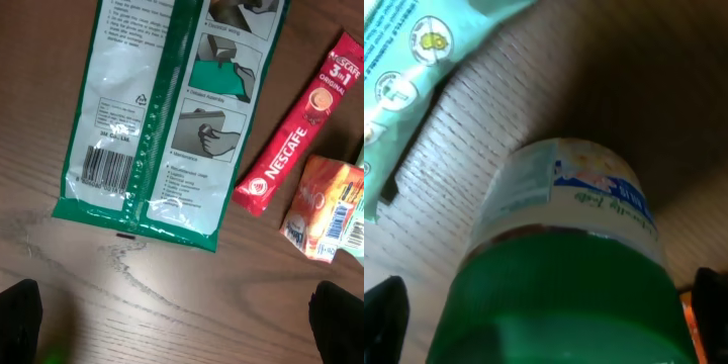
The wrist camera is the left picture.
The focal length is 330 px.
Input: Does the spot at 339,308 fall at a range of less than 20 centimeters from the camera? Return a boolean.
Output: True
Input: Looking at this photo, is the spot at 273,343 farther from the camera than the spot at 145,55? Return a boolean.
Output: True
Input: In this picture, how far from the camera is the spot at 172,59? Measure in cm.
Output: 23.9 centimeters
